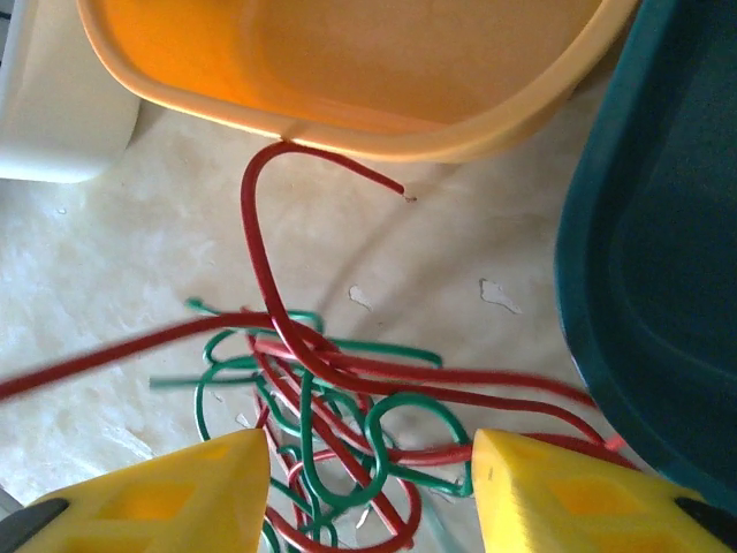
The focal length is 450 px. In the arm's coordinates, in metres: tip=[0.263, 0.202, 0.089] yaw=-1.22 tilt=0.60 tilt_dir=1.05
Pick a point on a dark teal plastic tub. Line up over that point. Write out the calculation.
Dark teal plastic tub: pixel (646, 258)
Where the gripper would land: (455, 377)
Error right in the image ≈ 0.060 m
Error up in the image ≈ 0.042 m
Image right, in the arm's axes = (cos(yaw), sin(yaw)) = (cos(-1.22), sin(-1.22)) = (0.344, -0.939)
Image up, in the arm's axes = (-sin(yaw), cos(yaw)) = (0.939, 0.344)
Move = error right × image right + error up × image up = 0.060 × (0.344, -0.939) + 0.042 × (0.939, 0.344) = (0.060, -0.042) m
Goal = tip + move = (0.263, 0.202) + (0.060, -0.042) = (0.323, 0.160) m
Length of the move = √(0.060² + (-0.042)²) = 0.073 m
Lined up before the move (within 0.02 m)? 0.073 ≥ 0.02, so no
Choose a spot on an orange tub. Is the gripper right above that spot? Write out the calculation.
Orange tub: pixel (380, 80)
Where the gripper would land: (455, 377)
Error right in the image ≈ -0.027 m
Error up in the image ≈ 0.111 m
Image right, in the arm's axes = (cos(yaw), sin(yaw)) = (cos(-1.22), sin(-1.22)) = (0.344, -0.939)
Image up, in the arm's axes = (-sin(yaw), cos(yaw)) = (0.939, 0.344)
Move = error right × image right + error up × image up = -0.027 × (0.344, -0.939) + 0.111 × (0.939, 0.344) = (0.095, 0.064) m
Goal = tip + move = (0.263, 0.202) + (0.095, 0.064) = (0.358, 0.266) m
Length of the move = √(0.095² + 0.064²) = 0.115 m
Lined up (within 0.02 m)? 0.115 ≥ 0.02, so no
